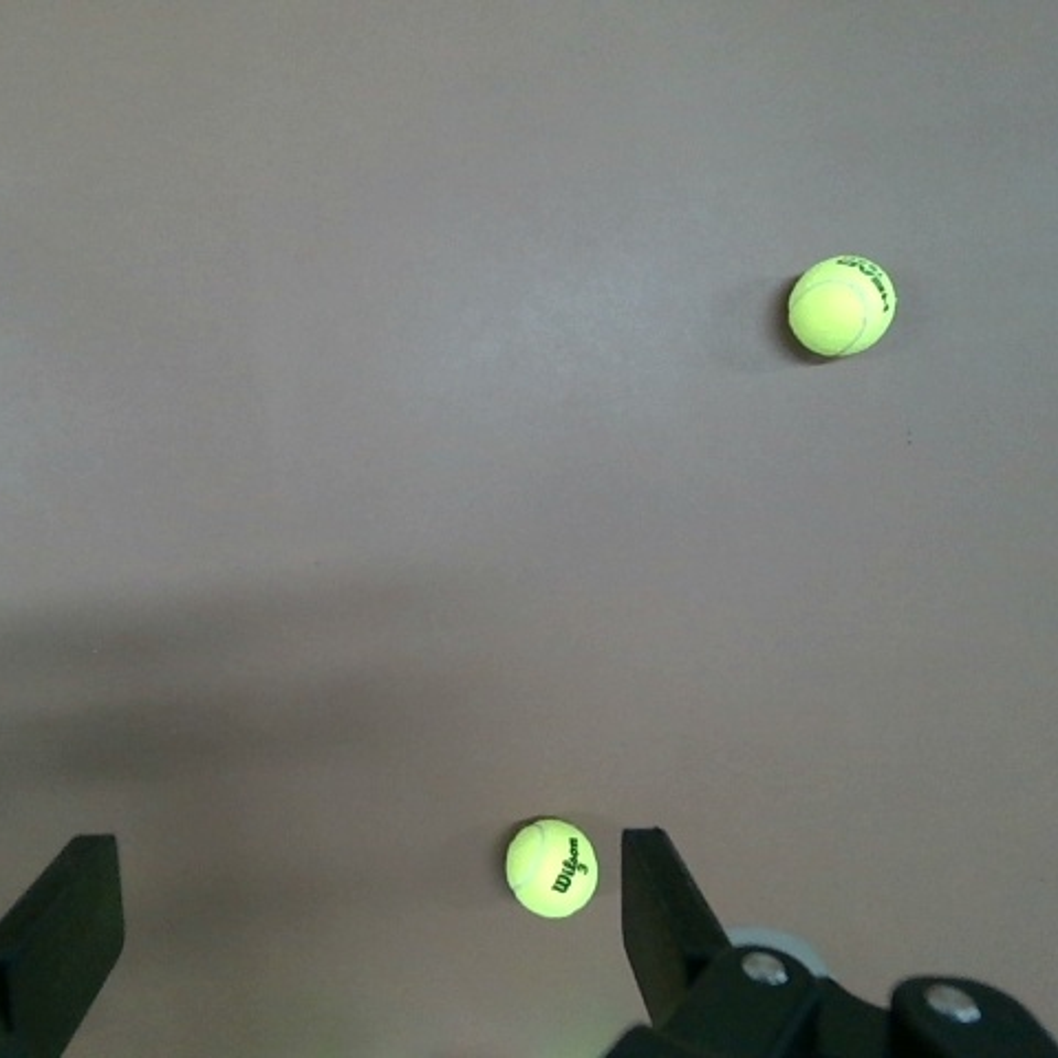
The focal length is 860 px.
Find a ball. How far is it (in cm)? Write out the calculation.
Location: (843, 298)
Opposite edges: (843, 256), (843, 355)
Apparent size = 355 - 256 = 99 px
Actual size ≈ 6.5 cm
Distance from the camera = focal length × actual size / apparent size = 860 × 6.5 / 99 = 56.5 cm
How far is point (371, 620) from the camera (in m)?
0.654
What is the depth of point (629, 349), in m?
0.620
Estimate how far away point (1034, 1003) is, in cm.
67.3
